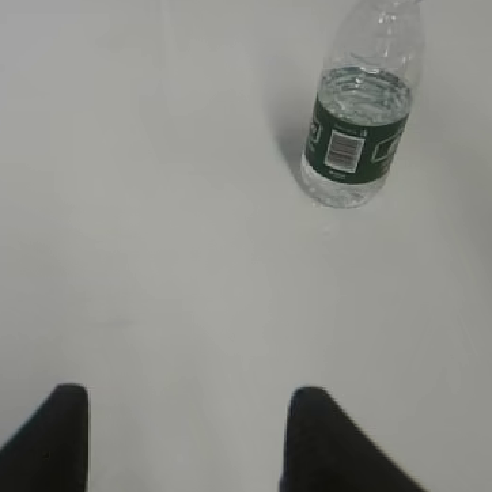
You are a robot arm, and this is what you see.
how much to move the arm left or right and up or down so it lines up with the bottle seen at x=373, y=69 Right 10.2 centimetres, then up 3.1 centimetres.
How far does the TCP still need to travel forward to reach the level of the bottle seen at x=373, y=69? About 28.5 centimetres.
